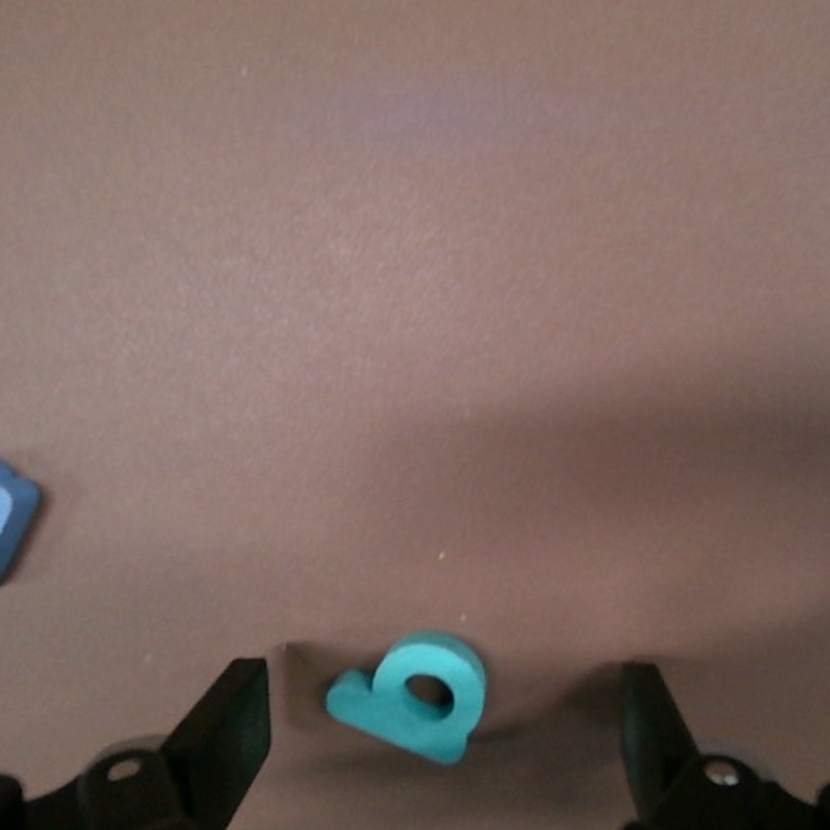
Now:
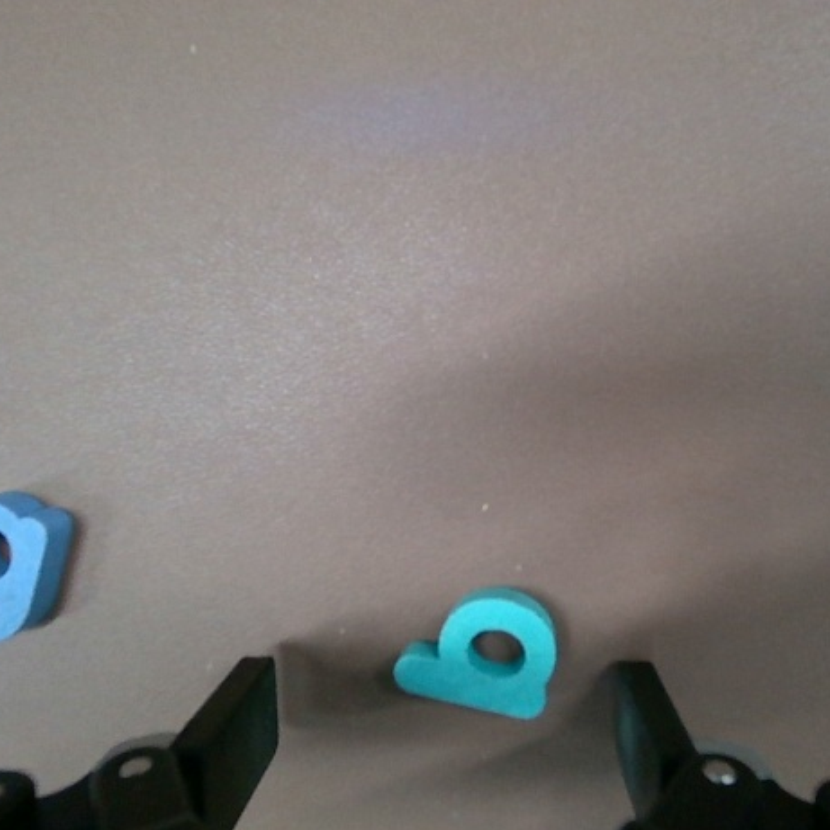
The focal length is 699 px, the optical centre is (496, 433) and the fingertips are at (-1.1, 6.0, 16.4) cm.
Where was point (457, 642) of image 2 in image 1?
[391, 679]
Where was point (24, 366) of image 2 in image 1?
[20, 337]
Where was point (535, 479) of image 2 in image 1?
[494, 537]
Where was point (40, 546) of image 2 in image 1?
[3, 514]
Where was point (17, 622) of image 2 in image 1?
out of view
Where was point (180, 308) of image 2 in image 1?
[184, 312]
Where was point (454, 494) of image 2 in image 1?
[414, 537]
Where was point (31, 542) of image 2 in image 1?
out of view
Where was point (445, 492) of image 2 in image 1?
[406, 534]
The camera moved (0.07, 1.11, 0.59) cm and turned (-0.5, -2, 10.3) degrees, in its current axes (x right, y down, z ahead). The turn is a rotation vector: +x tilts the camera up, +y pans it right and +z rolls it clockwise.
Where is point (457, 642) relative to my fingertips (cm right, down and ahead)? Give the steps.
Match in image 1: (391, 679)
Lens distortion: small
Without the rotation = (391, 679) rotated by (0.5, 2, -10.3) degrees = (461, 684)
Disparity in y = 684 − 642 = 42 px
Pixels from centre = 684 − 433 = 251 px
Depth = (focal length × move down − pixels from centre × move ahead) ÷ disparity = (699 × 1.11 − 251 × 0.59) ÷ 42 = (775.89 − 148.09) ÷ 42 = 627.8 ÷ 42 = 14.9 cm
Right of the camera = (x − centre x) × depth ÷ focal length = (457 − 496) × 14.9 ÷ 699 = -0.8 cm
Down from the camera = (y − centre y) × depth ÷ focal length = (642 − 433) × 14.9 ÷ 699 = 4.5 cm
Offset = (right, down, depth) − fingertips = (-0.8, 4.5, 14.9) − (-1.1, 6.0, 16.4) = (0.3, -1.5, -1.5) cm
Between the fingers? maybe
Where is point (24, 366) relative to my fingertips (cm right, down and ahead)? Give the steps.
Match in image 1: (20, 337)
Lens distortion: small
Without the rotation = (20, 337) rotated by (0.5, 2, -10.3) degrees = (45, 416)
Disparity in y = 416 − 366 = 50 px
Pixels from centre = 416 − 433 = -17 px
Depth = (focal length × move down − pixels from centre × move ahead) ÷ disparity = (699 × 1.11 − (-17) × 0.59) ÷ 50 = (775.89 − (-10.03)) ÷ 50 = 785.92 ÷ 50 = 15.7 cm
Right of the camera = (x − centre x) × depth ÷ focal length = (24 − 496) × 15.7 ÷ 699 = -10.6 cm
Down from the camera = (y − centre y) × depth ÷ focal length = (366 − 433) × 15.7 ÷ 699 = -1.5 cm
Offset = (right, down, depth) − fingertips = (-10.6, -1.5, 15.7) − (-1.1, 6.0, 16.4) = (-9.5, -7.5, -0.7) cm
Between the fingers? no
